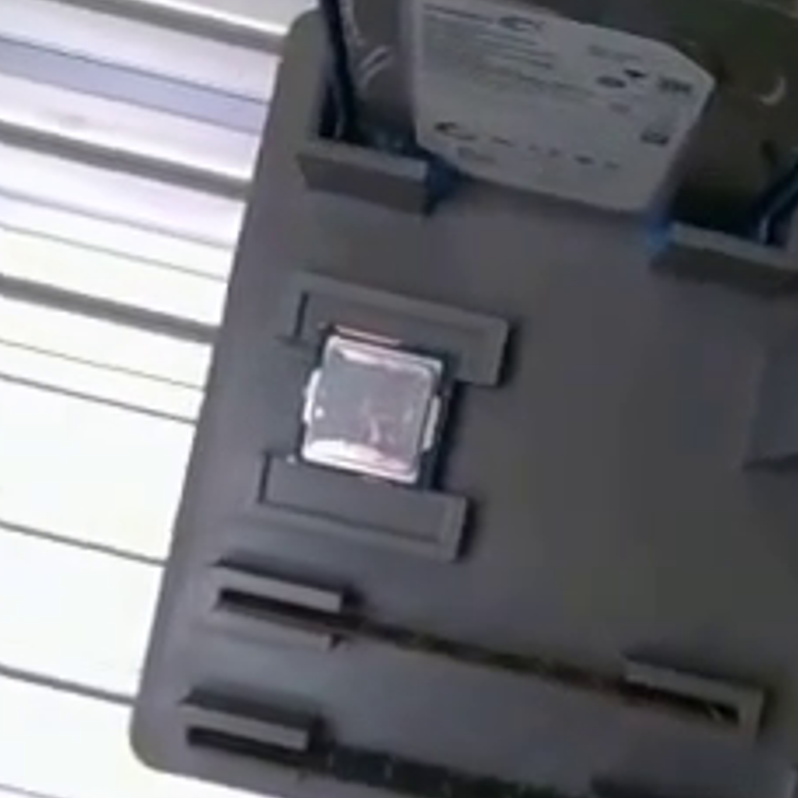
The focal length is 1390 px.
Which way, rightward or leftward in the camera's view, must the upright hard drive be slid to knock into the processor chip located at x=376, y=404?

leftward

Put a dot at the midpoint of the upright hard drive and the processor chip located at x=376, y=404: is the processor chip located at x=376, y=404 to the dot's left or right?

left

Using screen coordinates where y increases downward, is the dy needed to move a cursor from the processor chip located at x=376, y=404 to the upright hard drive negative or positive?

negative

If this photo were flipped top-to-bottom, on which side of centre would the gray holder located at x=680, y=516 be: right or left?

right

